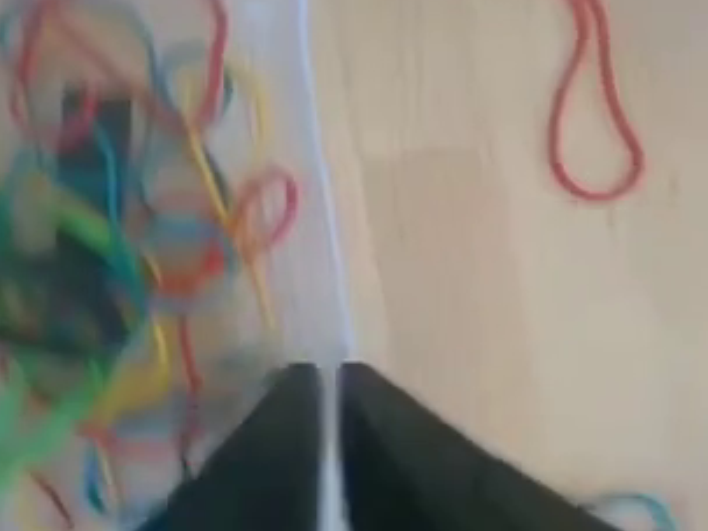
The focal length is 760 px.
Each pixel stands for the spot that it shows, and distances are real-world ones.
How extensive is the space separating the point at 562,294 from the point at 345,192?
82mm

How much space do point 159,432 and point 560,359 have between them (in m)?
0.14

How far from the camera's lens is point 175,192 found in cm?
23.2

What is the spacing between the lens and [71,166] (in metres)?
0.22

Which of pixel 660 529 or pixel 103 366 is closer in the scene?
pixel 103 366

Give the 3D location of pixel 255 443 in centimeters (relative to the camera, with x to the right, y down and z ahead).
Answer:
(-1.1, 1.9, 7.9)

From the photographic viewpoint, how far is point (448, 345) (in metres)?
0.26

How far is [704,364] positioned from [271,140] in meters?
0.17

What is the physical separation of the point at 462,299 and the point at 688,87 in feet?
0.35

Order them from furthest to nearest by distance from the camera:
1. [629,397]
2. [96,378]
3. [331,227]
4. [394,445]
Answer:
1. [629,397]
2. [331,227]
3. [96,378]
4. [394,445]

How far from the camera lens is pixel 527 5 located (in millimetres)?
264

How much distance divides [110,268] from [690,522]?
0.709 feet

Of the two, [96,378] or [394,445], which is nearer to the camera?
[394,445]

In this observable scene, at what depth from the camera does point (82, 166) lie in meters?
0.22

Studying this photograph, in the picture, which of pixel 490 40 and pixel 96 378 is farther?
pixel 490 40

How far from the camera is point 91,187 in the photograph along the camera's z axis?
225 mm

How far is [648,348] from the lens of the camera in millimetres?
274

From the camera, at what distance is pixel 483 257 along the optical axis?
0.26 metres

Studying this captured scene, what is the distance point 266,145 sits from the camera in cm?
24.0

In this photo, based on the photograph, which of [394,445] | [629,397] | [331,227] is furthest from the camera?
[629,397]

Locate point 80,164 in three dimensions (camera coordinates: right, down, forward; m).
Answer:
(-0.084, -0.031, 0.224)

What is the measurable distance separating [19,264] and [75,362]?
35mm

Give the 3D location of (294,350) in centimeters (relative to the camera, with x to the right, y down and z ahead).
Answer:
(-2.0, 2.7, 24.2)
